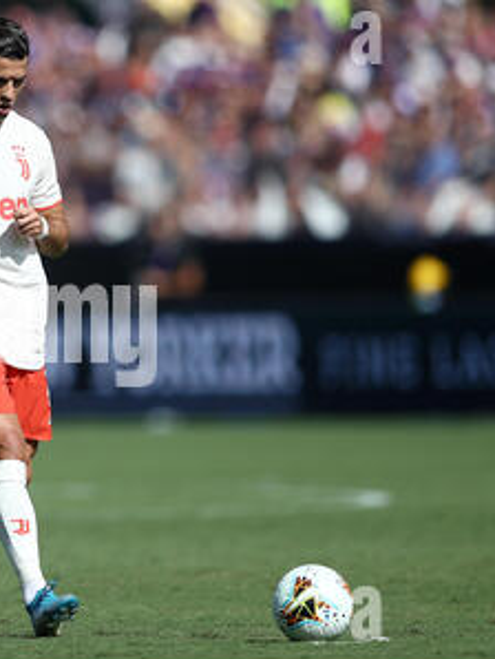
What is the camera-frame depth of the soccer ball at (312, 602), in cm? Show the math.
Edges: (272, 602), (353, 602)
True size across the view ≈ 31.5 cm
Size in pixels = 353 - 272 = 81 px
Focal length ≈ 3650 px
Depth = focal length * true size / size in pixels = 3650 * 31.5 / 81 = 1419.4 cm
